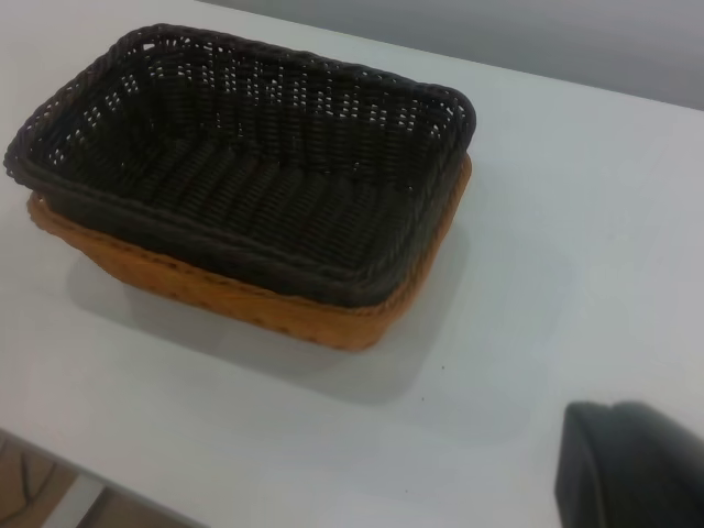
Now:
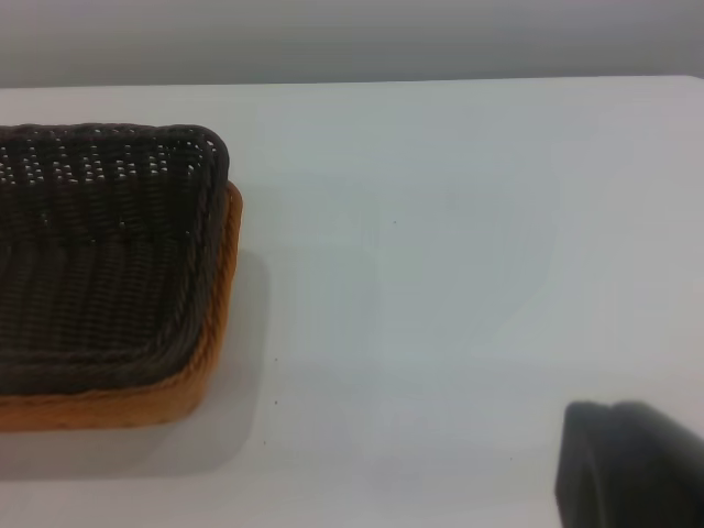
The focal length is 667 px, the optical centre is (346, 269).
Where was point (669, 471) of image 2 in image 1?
on the gripper
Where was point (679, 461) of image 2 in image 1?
on the gripper
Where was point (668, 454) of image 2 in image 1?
on the gripper
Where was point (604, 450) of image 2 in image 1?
on the gripper
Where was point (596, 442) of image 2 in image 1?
on the gripper
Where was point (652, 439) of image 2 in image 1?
on the gripper
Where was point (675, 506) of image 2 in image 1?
on the gripper
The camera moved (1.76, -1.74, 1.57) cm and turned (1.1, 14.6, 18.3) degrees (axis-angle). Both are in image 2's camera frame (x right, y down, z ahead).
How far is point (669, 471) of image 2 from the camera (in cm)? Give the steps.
Same point in image 1: it moves with the camera, so can't triangulate
Estimated depth ≈ 9.9 cm
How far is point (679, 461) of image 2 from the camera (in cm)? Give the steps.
Same point in image 1: it moves with the camera, so can't triangulate
Estimated depth ≈ 10.2 cm
